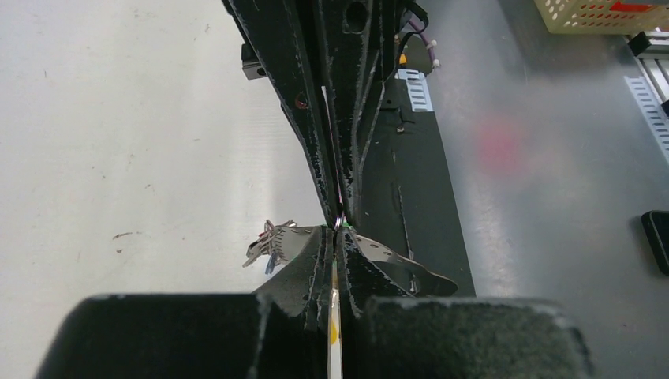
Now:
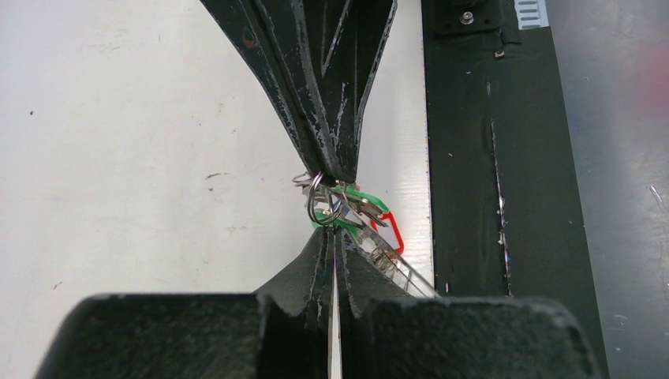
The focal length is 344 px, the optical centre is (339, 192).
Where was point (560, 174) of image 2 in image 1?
[451, 230]
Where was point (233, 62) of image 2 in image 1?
[145, 112]
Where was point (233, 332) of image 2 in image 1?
on the gripper
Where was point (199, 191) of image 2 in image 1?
[103, 253]
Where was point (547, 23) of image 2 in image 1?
[431, 108]
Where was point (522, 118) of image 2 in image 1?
[420, 184]
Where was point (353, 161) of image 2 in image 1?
moved
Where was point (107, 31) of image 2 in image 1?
out of view
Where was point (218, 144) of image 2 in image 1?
[127, 199]
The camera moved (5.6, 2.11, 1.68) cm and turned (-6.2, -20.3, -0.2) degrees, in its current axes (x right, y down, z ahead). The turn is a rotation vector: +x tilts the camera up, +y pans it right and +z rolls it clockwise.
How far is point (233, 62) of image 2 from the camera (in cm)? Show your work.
Same point in image 1: (145, 112)
Lens distortion: small
Corrected for the turn = (145, 112) rotated by (6.2, 20.3, 0.2) degrees = (281, 83)
Shift in x = 281 - 233 = 48 px
Pixels from centre = 281 - 339 = -58 px
Depth = (focal length * move right - pixels from centre * move ahead) / shift = (344 * 5.6 - (-58) * 1.68) / 48 = (1926.4 - (-97.44)) / 48 = 2023.84 / 48 = 42.2 cm
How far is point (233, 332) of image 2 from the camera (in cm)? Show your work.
Same point in image 1: it moves with the camera, so can't triangulate
Depth by eye ~ 3.2 cm
